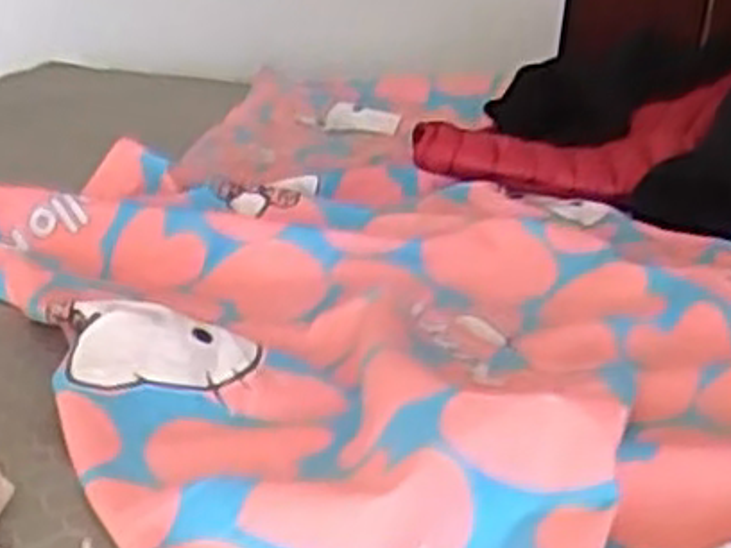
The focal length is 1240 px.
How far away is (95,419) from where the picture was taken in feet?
2.588

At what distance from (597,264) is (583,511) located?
1.676 ft

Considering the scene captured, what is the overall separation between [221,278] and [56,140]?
676 mm

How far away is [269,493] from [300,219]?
0.547 m

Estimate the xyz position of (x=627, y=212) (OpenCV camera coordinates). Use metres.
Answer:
(0.264, -0.061, 1.354)

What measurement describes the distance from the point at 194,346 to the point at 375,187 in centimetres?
57.2

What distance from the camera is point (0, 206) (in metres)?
1.187

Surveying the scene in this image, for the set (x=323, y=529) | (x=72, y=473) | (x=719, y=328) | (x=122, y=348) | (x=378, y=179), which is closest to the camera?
(x=323, y=529)

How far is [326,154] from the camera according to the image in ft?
5.632

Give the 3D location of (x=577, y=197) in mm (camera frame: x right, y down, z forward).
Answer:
(222, -80, 1405)

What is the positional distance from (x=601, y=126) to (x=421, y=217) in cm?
54.9

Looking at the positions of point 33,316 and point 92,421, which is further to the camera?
point 33,316

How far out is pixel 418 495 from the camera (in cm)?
67.7

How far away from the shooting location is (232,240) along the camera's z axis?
114.5 centimetres

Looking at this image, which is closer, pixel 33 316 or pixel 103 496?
pixel 103 496

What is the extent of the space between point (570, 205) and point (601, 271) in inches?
10.52

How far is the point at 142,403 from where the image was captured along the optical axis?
820 mm

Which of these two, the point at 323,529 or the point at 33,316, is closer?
the point at 323,529

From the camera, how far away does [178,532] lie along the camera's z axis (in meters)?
0.676

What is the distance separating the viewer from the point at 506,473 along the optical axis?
68.1cm

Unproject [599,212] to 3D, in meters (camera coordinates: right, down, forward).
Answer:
(0.239, -0.063, 1.371)

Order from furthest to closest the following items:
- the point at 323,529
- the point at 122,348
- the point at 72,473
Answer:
the point at 122,348, the point at 72,473, the point at 323,529

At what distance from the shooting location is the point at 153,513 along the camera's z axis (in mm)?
696
